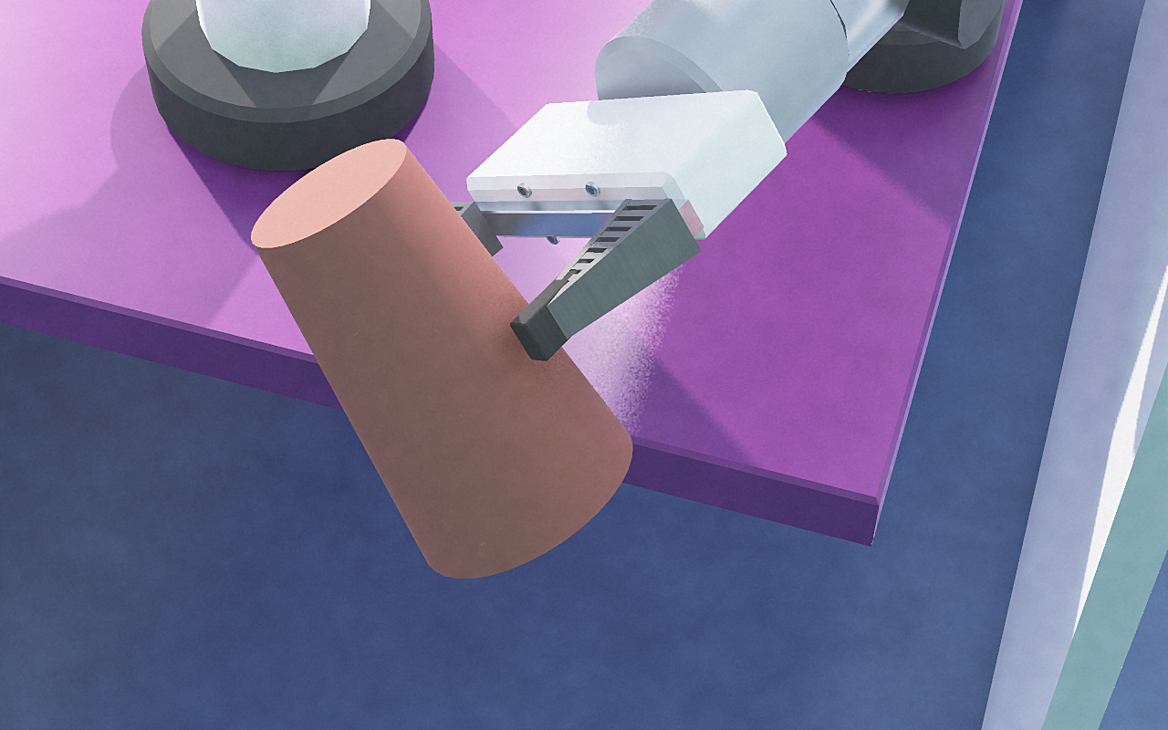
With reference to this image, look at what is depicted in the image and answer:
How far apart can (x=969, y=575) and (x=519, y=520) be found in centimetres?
103.9

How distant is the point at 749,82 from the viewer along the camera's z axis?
2.130 feet

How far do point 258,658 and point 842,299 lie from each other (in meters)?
0.83

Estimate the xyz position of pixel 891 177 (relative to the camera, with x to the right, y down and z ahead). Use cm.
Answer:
(12.5, -7.6, 86.4)

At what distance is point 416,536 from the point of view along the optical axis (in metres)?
0.63

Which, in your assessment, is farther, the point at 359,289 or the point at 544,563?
the point at 544,563

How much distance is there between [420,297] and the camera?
0.58 meters

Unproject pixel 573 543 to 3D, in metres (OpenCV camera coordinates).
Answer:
(-0.008, 0.136, 1.610)

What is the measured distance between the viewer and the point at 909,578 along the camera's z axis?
1.59m

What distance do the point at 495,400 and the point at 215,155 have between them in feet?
1.01

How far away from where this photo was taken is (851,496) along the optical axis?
76.5 cm

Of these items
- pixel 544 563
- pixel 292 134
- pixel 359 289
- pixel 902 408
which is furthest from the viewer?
pixel 544 563

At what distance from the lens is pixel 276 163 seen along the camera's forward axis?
856 mm

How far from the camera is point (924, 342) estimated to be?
0.81 m

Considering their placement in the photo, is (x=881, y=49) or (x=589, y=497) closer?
(x=589, y=497)

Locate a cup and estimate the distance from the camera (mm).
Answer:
(438, 364), 588 mm

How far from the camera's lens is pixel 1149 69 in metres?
1.42
